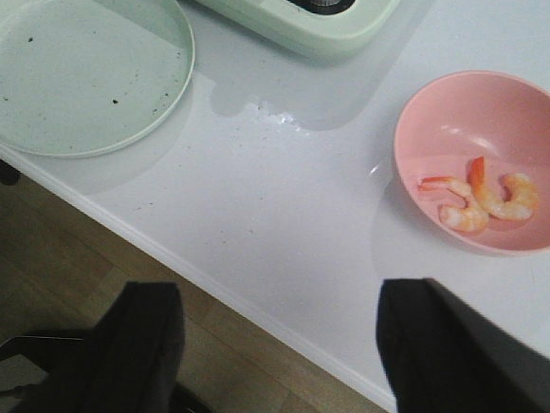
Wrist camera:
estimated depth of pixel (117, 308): 3.9 in
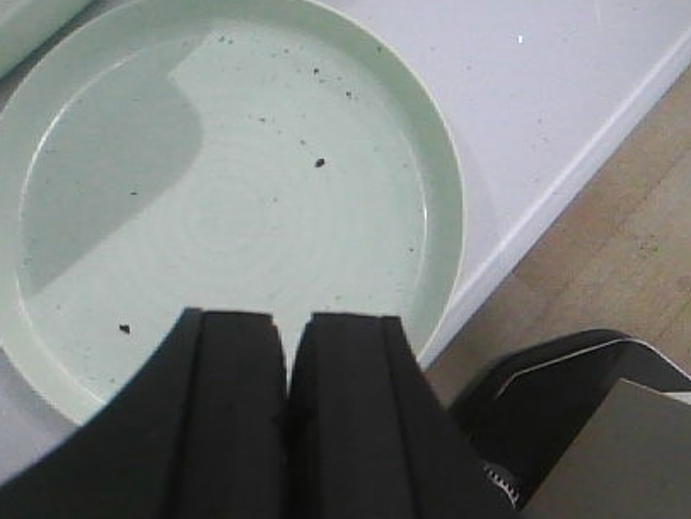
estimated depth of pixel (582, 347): 41.3 in
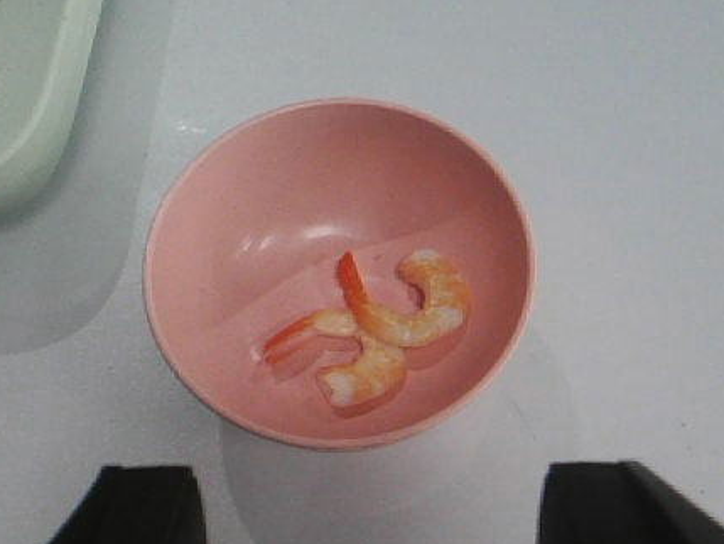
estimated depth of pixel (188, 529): 3.9 in
